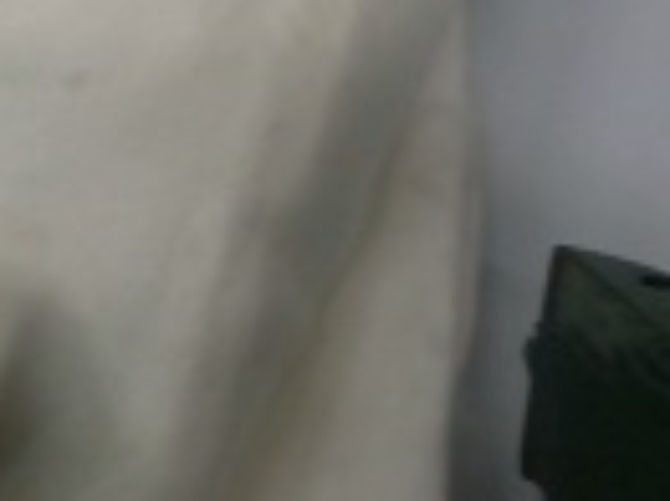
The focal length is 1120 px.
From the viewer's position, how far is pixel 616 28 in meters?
0.148

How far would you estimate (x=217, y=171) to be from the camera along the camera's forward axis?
0.099 metres

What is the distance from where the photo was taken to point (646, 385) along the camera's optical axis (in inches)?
3.12

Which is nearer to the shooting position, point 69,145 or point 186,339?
point 186,339

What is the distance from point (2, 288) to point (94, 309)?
1.5 centimetres

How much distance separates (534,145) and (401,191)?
36 mm

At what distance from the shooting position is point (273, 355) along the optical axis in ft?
0.309

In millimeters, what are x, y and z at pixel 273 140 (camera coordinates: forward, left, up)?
(99, 6, 10)

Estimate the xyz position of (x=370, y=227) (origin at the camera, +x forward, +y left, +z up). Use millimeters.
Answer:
(107, -3, 2)

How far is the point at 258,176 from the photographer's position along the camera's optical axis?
97 mm

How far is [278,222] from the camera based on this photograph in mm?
97

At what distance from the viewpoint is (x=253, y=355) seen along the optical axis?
92 millimetres

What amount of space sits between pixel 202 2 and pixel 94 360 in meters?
0.040

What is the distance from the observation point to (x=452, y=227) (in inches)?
4.17

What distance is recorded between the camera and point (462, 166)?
11.4cm

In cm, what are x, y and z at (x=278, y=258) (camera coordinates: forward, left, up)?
(9.6, 0.5, -0.1)
